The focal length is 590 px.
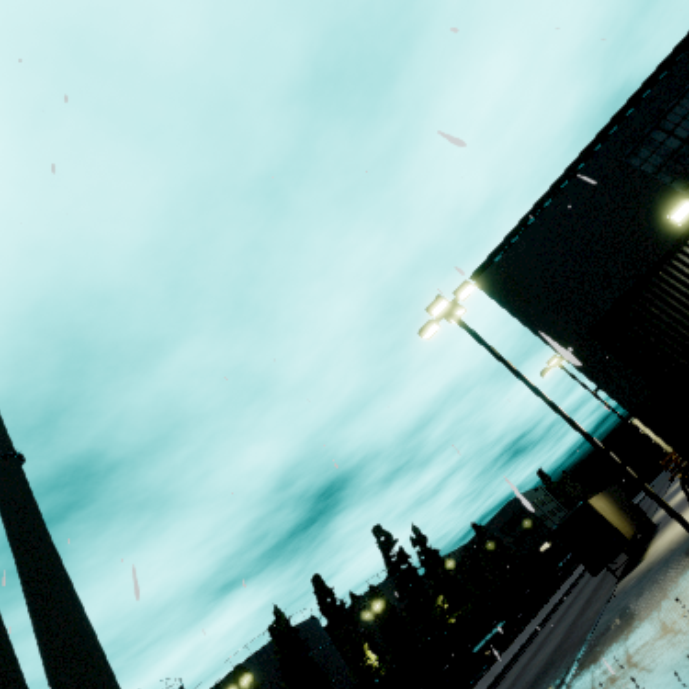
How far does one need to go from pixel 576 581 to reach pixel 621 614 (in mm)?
48990

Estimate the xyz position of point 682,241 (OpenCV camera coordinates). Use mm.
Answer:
(6813, -2312, 12980)

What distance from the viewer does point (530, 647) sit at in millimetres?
46975

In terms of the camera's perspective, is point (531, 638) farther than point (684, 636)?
Yes

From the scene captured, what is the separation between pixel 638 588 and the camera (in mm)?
26703

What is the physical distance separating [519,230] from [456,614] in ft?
258

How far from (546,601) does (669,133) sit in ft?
249

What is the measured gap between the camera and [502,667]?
45855 millimetres

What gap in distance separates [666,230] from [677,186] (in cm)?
103

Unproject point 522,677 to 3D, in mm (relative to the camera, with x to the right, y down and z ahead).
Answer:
(8740, 16652, 35164)

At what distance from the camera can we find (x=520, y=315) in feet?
46.4

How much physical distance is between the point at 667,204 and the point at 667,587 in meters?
14.0

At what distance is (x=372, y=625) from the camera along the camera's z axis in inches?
3248

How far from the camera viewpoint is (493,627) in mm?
65123

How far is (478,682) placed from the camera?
51800mm

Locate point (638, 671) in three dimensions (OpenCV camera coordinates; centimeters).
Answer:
(655, 725, 1600)

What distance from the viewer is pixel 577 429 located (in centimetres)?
1857

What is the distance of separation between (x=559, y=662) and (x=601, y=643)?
7.68 metres

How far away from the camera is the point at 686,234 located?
1296 cm
